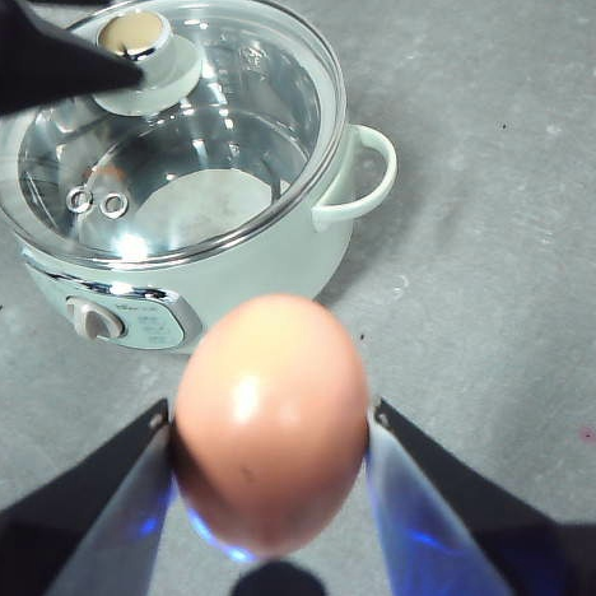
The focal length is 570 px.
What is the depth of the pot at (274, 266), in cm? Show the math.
Real span ~ 22.6 cm
Opposite edges: (19, 247), (344, 84)
Span in the image = sqrt((344 - 19)**2 + (247 - 84)**2) = 364 px
Depth = focal length * real span / span in the image = 570 * 22.6 / 364 = 35.4 cm
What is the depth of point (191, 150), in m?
0.499
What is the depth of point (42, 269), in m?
0.355
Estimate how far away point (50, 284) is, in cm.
36.4
